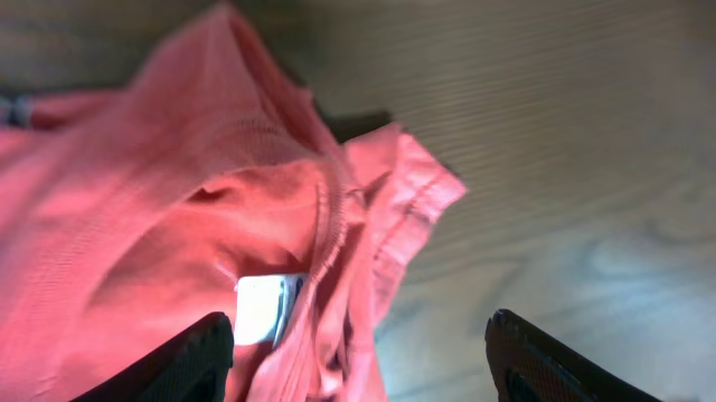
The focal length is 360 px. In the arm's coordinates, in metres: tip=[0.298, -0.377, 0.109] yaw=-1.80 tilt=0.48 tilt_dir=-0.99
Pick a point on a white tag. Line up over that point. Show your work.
White tag: at (266, 294)
Where the gripper would land: (290, 240)
Offset right in the image ≈ -0.013 m
Offset up in the image ≈ -0.029 m
Image right, in the arm's axes = (cos(yaw), sin(yaw)) = (cos(-1.80), sin(-1.80)) = (-0.227, -0.974)
Image up, in the arm's axes = (-sin(yaw), cos(yaw)) = (0.974, -0.227)
Move = offset right * image right + offset up * image up = -0.013 * (-0.227, -0.974) + (-0.029) * (0.974, -0.227) = (-0.025, 0.019) m
Target = tip + move = (0.298, -0.377) + (-0.025, 0.019) = (0.273, -0.358) m
Distance to move = sqrt((-0.025)^2 + 0.019^2) = 0.031 m
Lined up to begin with (within 0.02 m)? 0.031 >= 0.02, so no
